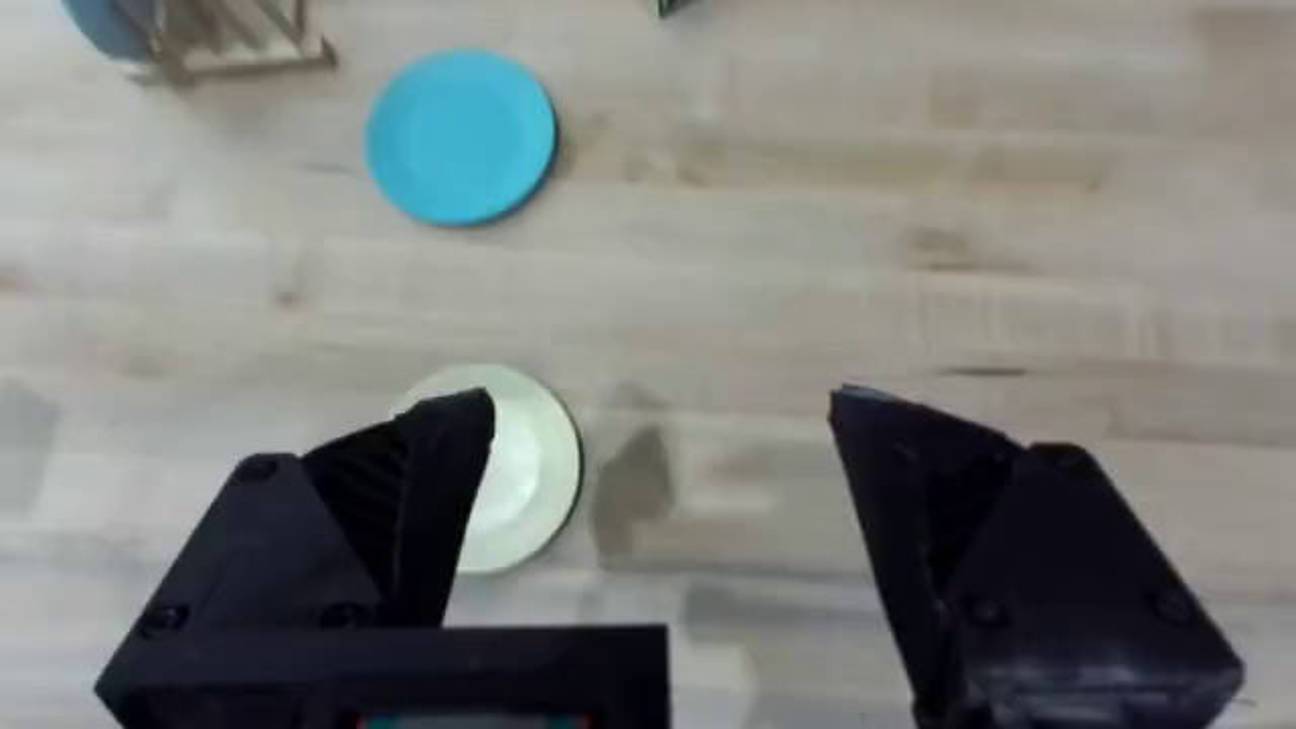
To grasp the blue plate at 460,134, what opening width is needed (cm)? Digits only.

11.4

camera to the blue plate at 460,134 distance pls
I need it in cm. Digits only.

44.8

